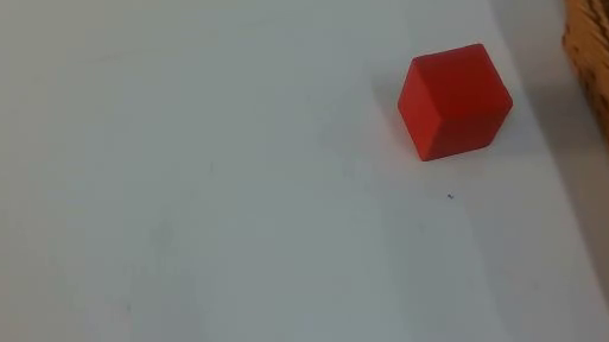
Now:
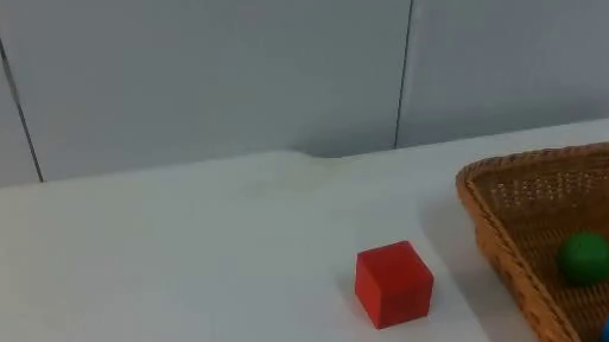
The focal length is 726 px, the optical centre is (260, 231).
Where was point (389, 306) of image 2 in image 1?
[447, 137]
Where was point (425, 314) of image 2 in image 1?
[488, 143]
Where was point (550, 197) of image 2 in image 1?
out of view
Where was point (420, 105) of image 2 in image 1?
out of view
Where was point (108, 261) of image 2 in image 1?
[74, 36]
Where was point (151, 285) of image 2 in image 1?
[132, 76]
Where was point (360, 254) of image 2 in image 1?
[415, 61]
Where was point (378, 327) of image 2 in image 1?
[424, 158]
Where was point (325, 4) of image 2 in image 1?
out of view
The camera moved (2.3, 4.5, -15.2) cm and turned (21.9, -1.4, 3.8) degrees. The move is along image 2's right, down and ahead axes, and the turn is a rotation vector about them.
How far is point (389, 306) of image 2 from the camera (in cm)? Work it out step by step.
Match in image 1: (447, 137)
Lens distortion: small
Corrected for the turn = (447, 137) rotated by (-21.9, 1.4, -3.8) degrees = (473, 406)
Parallax in y = 406 − 306 = 100 px
Pixels from centre = 406 − 231 = 175 px
Depth = (focal length × move down − pixels from centre × move ahead) ÷ parallax = (726 × 4.5 − 175 × (-15.2)) ÷ 100 = (3267 − (-2660)) ÷ 100 = 5927 ÷ 100 = 59.3 cm
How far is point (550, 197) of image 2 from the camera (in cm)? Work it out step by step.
Match in image 1: out of view, so can't triangulate
Estimated depth ≈ 69.0 cm
